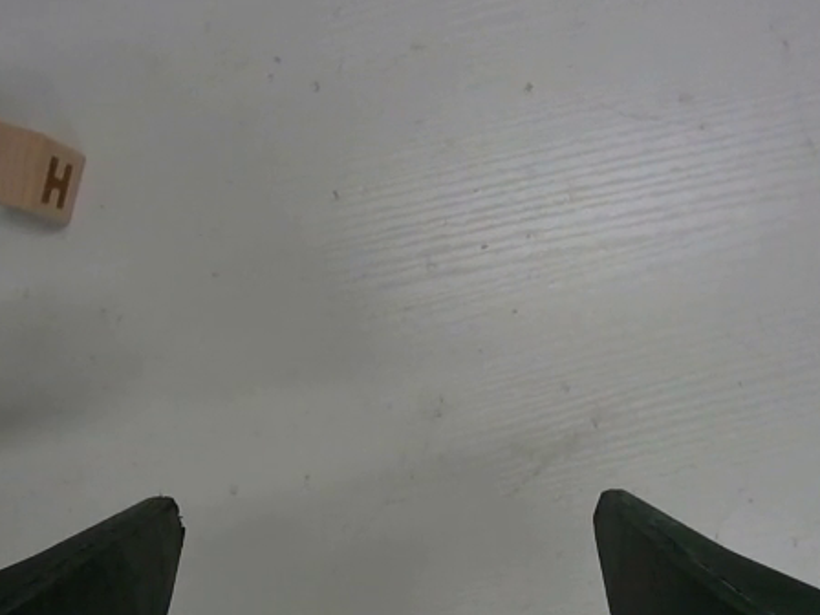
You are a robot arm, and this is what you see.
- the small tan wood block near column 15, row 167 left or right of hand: left
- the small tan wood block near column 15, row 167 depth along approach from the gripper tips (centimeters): 16
